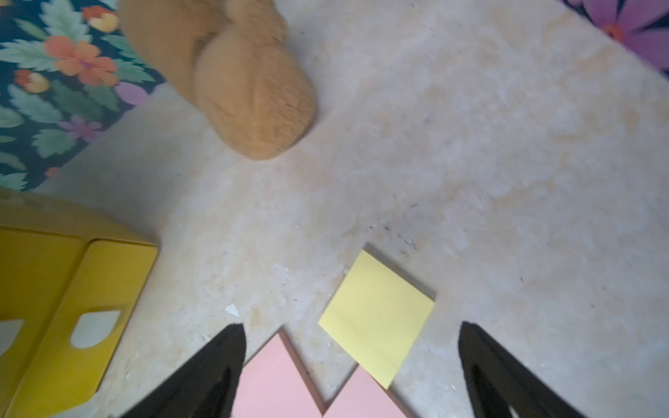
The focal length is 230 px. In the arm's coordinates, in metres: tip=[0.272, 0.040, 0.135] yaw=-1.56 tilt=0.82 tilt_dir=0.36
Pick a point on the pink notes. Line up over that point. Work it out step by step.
Pink notes: pixel (275, 380)
Where the gripper would land: (393, 306)
Error right in the image: about -0.118 m
Error up in the image: about -0.068 m
Image right, in the arm's axes = (cos(yaw), sin(yaw)) = (cos(-1.56), sin(-1.56)) = (0.011, -1.000)
Image up, in the arm's axes = (-sin(yaw), cos(yaw)) = (1.000, 0.011)
Move = error right * image right + error up * image up = -0.118 * (0.011, -1.000) + (-0.068) * (1.000, 0.011) = (-0.069, 0.117) m
Target = tip + move = (0.272, 0.040) + (-0.069, 0.117) = (0.203, 0.157) m
Length of the move = sqrt((-0.069)^2 + 0.117^2) = 0.136 m
Lined up already (within 0.02 m)? 0.136 >= 0.02, so no
